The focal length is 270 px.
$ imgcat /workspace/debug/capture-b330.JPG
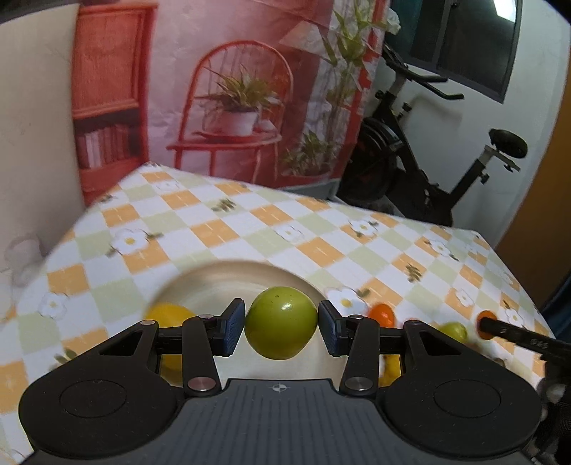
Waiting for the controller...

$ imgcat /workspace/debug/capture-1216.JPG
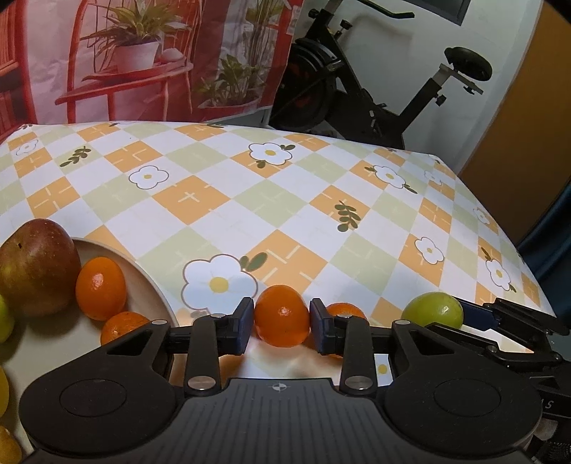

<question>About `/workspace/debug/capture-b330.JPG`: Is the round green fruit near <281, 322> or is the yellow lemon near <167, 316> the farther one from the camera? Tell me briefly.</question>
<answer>The yellow lemon is the farther one.</answer>
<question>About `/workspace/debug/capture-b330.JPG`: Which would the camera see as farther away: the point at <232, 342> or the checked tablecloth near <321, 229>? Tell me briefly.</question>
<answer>Looks like the checked tablecloth near <321, 229>.</answer>
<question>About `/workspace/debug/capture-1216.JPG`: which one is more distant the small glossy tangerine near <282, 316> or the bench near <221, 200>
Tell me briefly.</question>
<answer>The bench is deeper.</answer>
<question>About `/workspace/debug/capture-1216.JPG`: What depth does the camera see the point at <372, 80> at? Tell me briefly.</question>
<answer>It's 45.6 inches away.</answer>
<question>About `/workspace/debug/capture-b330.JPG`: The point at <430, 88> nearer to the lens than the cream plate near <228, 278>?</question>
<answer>no</answer>
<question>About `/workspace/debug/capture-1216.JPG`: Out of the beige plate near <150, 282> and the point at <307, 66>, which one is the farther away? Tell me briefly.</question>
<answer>The point at <307, 66>, by depth.</answer>
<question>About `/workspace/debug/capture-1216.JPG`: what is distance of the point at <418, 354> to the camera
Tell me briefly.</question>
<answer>2.7 inches, roughly.</answer>
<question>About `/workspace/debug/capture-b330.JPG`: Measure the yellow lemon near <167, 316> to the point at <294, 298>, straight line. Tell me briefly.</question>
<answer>Around 4.3 inches, point to point.</answer>
